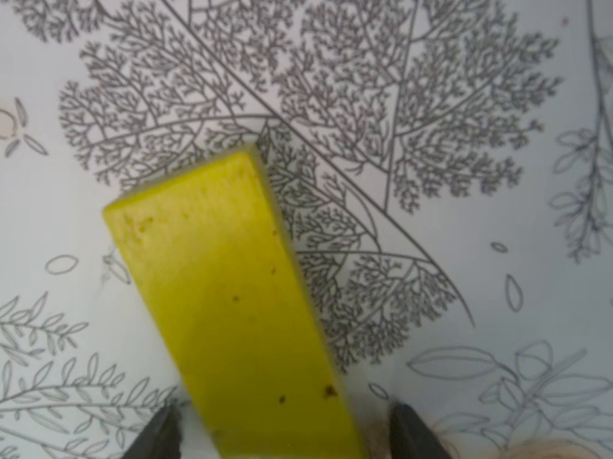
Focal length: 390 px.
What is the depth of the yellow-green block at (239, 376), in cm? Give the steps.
Physical span ≈ 2.9 cm
Endpoints: (190, 397), (326, 341)
Apparent span = √((326 - 190)² + (397 - 341)²) = 147 px
Distance = focal length · physical span / apparent span = 390 · 2.9 / 147 = 7.7 cm
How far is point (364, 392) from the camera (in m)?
0.093
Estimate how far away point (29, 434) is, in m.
0.097
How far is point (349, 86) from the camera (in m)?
0.075
